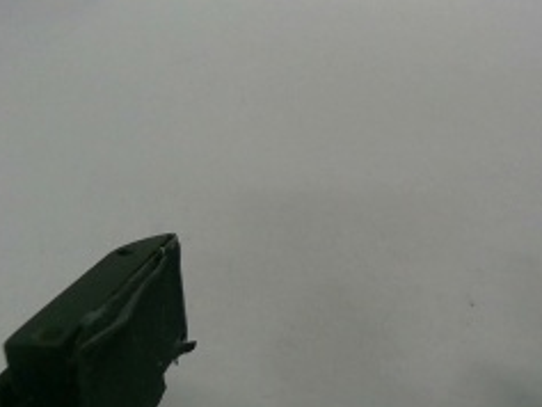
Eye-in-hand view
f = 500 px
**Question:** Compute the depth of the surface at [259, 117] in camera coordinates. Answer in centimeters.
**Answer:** 19.6 cm

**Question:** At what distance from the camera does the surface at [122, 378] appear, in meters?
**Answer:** 0.073 m

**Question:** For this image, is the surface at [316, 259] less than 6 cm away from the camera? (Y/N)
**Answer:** N

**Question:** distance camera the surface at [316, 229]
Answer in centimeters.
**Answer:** 15.7 cm

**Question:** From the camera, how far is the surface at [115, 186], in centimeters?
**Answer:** 18.1 cm

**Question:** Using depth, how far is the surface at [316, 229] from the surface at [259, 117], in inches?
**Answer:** 2.4 in

